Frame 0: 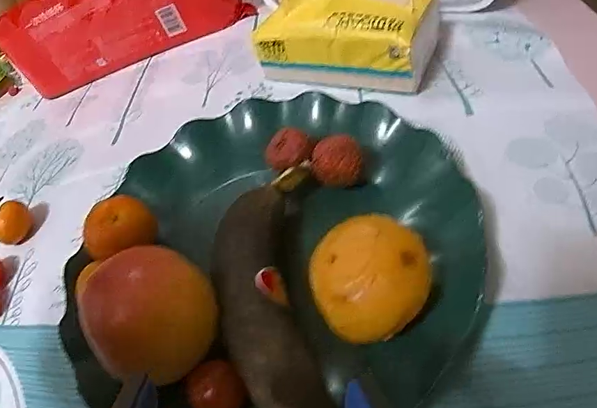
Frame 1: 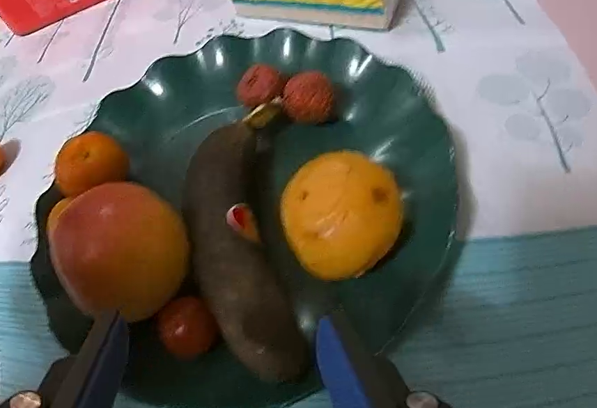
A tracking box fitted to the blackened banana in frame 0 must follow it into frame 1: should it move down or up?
up
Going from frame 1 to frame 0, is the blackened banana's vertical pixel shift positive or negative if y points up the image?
negative
